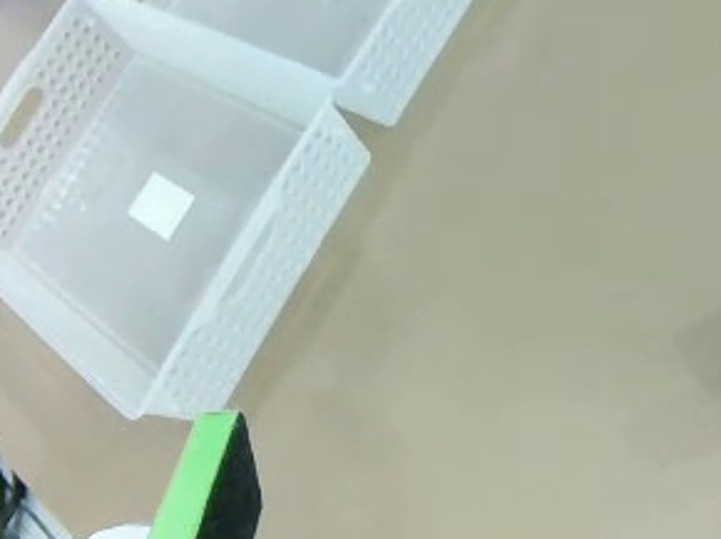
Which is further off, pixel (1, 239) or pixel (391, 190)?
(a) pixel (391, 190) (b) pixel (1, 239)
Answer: b
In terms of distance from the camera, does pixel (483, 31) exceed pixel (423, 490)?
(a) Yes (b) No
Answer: a
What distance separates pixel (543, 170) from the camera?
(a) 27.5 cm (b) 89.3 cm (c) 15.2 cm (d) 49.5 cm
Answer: d
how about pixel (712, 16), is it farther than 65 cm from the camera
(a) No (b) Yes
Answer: a
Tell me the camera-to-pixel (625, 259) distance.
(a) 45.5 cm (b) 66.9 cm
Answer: a
